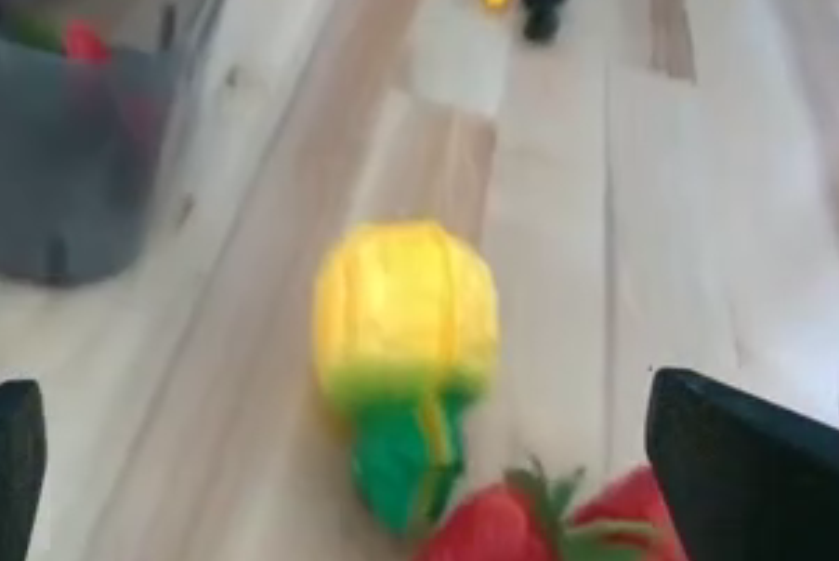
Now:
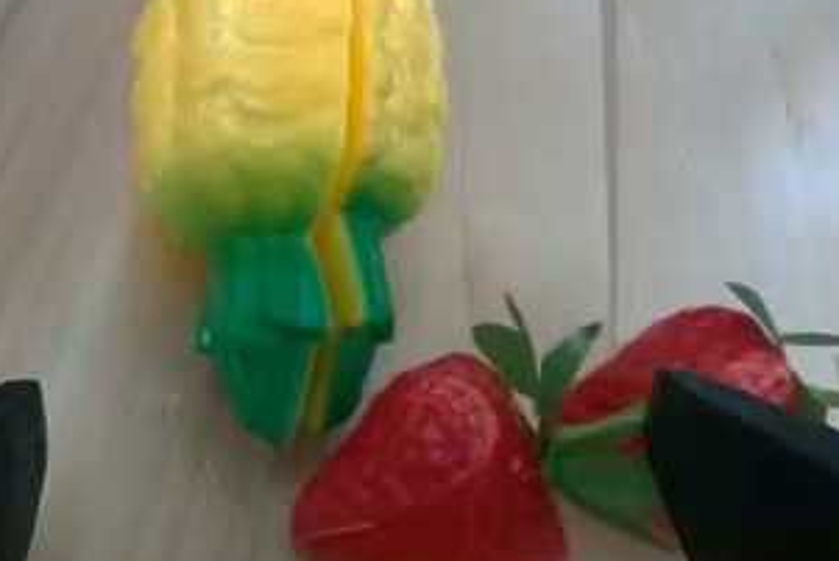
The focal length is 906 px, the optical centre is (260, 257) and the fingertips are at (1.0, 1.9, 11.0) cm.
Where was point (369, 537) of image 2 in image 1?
out of view
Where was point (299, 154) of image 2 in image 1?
[413, 365]
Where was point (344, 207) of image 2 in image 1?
[438, 395]
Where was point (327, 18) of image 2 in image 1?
[430, 288]
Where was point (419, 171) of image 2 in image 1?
[482, 376]
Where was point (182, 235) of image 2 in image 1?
[344, 407]
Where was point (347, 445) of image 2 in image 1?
[438, 535]
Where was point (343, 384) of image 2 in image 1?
[436, 498]
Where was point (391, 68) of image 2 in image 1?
[466, 316]
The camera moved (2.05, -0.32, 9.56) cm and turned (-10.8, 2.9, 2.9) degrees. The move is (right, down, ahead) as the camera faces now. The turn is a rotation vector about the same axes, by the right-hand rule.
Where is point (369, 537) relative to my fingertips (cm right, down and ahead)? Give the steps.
Same point in image 1: out of view, so can't triangulate
Depth ≈ 11.4 cm
Right of the camera = (x - centre x) * depth / focal length = (369 - 260) * 11.4 / 906 = 1.4 cm
Down from the camera = (y - centre y) * depth / focal length = (537 - 257) * 11.4 / 906 = 3.5 cm
Offset = (right, down, depth) - fingertips = (1.4, 3.5, 11.4) - (1.0, 1.9, 11.0) = (0.4, 1.6, 0.4) cm
Between the fingers? maybe
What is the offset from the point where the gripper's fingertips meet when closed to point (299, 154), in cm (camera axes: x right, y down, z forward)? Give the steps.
Same point in image 1: (413, 365)
Lens distortion: small
Without the rotation = (413, 365) rotated by (10.8, -2.9, -2.9) degrees = (366, 187)
Shift in x = 366 - 299 = 67 px
Pixels from centre = 366 - 260 = 106 px
Depth = (focal length * move right - pixels from centre * move ahead) / shift = (906 * 2.05 - 106 * 9.56) / 67 = (1857.3 - 1013.36) / 67 = 843.94 / 67 = 12.6 cm
Right of the camera = (x - centre x) * depth / focal length = (299 - 260) * 12.6 / 906 = 0.5 cm
Down from the camera = (y - centre y) * depth / focal length = (154 - 257) * 12.6 / 906 = -1.4 cm
Offset = (right, down, depth) - fingertips = (0.5, -1.4, 12.6) - (1.0, 1.9, 11.0) = (-0.5, -3.3, 1.6) cm
Between the fingers? no
